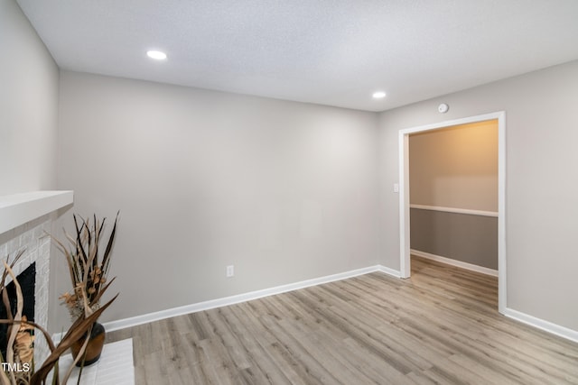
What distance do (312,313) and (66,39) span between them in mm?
3129

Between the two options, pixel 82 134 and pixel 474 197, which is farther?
pixel 474 197

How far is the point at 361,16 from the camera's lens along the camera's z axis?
71.9 inches

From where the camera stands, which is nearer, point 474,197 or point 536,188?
point 536,188

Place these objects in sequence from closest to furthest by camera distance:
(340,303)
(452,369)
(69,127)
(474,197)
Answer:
(452,369), (69,127), (340,303), (474,197)

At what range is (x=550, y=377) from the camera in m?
2.09

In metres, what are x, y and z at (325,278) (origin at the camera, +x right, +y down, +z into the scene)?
(0.49, 1.16, 4.05)

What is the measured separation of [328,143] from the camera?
4.06 meters

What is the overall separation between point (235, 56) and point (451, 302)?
11.1ft

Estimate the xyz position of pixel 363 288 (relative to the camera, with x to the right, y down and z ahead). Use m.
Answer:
(0.95, 1.23, 3.83)

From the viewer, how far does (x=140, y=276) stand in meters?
2.91

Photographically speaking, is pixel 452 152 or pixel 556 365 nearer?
pixel 556 365

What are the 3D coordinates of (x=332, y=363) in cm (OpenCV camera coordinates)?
(33, 131, 228)

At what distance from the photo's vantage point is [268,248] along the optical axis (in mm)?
3625

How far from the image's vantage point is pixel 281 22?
1880 millimetres

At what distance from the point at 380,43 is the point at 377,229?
9.60ft

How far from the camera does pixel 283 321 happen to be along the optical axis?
116 inches

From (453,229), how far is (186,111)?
14.2 ft

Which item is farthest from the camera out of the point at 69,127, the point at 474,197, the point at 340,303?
the point at 474,197

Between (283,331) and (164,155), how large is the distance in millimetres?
2052

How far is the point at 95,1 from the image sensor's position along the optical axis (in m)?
1.67

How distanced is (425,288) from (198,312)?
2.77 m

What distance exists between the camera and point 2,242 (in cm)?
140
